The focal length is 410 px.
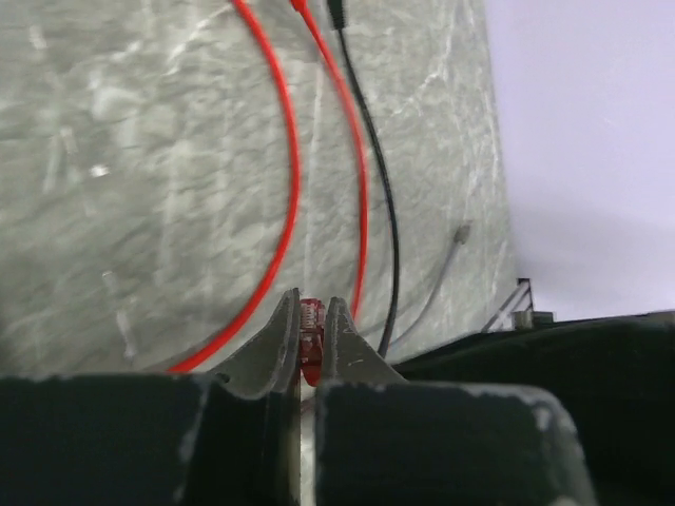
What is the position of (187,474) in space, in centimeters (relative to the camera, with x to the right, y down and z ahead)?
(-1.2, 1.7, 3.2)

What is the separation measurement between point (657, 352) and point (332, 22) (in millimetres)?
308

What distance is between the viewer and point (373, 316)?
34.9 cm

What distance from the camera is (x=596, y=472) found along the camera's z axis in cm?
12.5

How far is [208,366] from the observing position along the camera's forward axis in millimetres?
226

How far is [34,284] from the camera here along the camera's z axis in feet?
0.543

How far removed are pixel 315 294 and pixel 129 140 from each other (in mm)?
154

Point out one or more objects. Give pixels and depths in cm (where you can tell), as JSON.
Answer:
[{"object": "thin grey cable", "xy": [443, 276]}, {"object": "red plug", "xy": [309, 329], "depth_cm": 10.8}]

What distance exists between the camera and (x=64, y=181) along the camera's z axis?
175mm

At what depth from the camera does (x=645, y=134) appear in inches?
21.93

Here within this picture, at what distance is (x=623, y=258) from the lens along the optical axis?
24.28 inches

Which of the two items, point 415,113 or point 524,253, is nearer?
point 415,113

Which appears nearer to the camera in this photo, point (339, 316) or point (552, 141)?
point (339, 316)

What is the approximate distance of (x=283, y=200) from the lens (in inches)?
10.77

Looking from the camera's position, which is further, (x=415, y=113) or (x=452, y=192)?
(x=452, y=192)

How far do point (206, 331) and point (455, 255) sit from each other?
335 millimetres

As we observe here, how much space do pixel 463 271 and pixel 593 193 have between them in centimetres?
28.2

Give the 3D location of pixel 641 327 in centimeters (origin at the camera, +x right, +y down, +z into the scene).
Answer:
(8.3, 1.9, 11.1)
